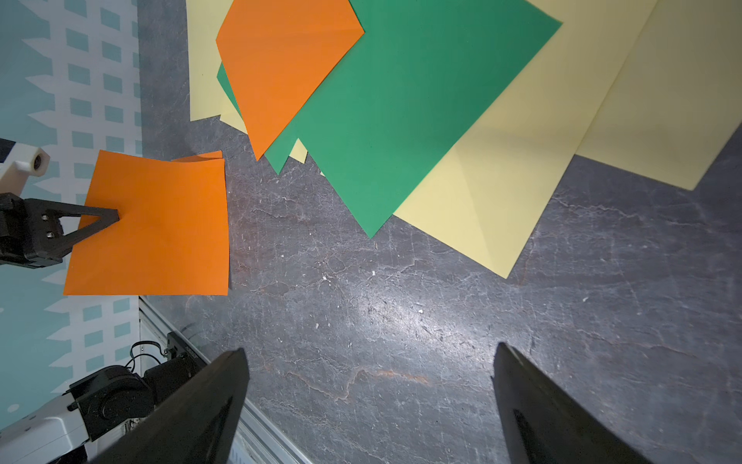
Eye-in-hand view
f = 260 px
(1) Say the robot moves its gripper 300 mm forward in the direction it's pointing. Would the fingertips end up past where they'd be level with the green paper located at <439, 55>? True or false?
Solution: true
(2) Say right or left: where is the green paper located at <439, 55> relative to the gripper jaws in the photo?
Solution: right
